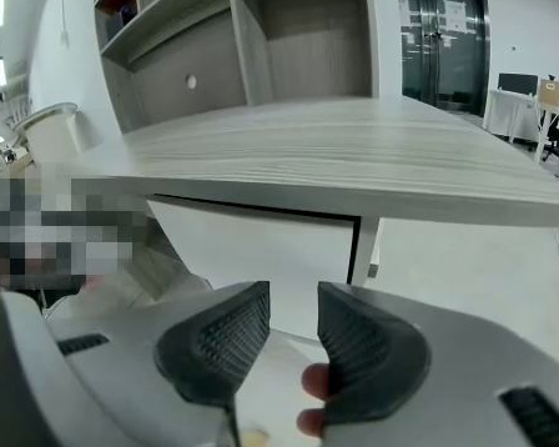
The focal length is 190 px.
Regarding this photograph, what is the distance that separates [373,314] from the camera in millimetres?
67

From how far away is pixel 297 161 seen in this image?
0.253 feet

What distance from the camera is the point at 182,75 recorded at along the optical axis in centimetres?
46.9

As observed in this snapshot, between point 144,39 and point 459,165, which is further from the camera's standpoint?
point 144,39

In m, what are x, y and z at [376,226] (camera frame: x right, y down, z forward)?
(0.059, 0.003, 0.108)

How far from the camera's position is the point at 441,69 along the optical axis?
157.9 cm

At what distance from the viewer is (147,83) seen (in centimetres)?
51.5

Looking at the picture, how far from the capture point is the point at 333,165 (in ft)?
0.23

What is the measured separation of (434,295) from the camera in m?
0.61

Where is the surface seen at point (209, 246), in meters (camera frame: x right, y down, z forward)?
(-0.063, 0.022, 0.167)

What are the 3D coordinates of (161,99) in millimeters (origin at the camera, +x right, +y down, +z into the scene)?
(-449, -443, 548)

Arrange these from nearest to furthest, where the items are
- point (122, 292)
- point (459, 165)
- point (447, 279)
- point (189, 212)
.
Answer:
point (459, 165) → point (189, 212) → point (447, 279) → point (122, 292)

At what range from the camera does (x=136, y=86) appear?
20.97 inches

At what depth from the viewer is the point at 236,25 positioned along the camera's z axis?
24.1 centimetres

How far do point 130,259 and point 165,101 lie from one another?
0.64m

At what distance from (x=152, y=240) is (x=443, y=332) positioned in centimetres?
95.1

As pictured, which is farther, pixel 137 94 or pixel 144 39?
pixel 137 94

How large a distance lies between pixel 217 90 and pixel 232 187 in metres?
0.58

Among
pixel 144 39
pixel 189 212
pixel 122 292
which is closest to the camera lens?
pixel 189 212

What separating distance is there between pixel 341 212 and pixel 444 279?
0.93m

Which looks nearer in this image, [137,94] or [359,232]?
[359,232]

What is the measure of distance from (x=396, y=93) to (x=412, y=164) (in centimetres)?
44.1

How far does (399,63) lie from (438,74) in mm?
2953
